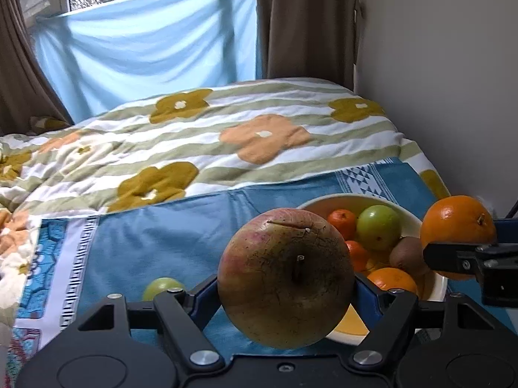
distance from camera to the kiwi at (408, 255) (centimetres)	27
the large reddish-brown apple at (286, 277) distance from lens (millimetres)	113
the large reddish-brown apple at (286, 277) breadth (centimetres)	6
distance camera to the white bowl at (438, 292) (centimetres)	26
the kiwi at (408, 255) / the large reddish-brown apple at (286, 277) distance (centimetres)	21
